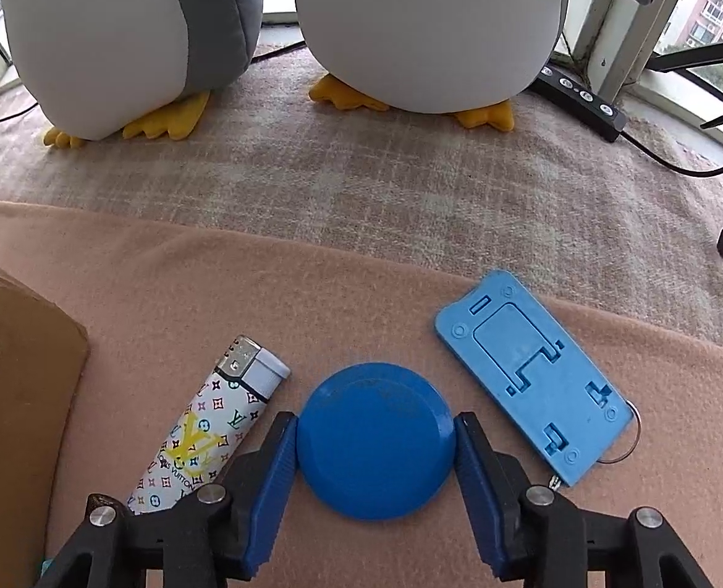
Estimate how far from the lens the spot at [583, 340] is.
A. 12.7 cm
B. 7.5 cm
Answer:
A
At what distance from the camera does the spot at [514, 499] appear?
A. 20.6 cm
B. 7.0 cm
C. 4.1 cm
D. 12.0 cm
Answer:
B
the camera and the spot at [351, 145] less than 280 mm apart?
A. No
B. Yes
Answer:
B
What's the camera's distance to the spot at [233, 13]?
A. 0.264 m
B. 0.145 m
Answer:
B
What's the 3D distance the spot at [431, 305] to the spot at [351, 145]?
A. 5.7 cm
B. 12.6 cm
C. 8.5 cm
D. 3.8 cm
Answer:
C
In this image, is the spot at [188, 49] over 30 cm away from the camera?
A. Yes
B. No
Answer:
B
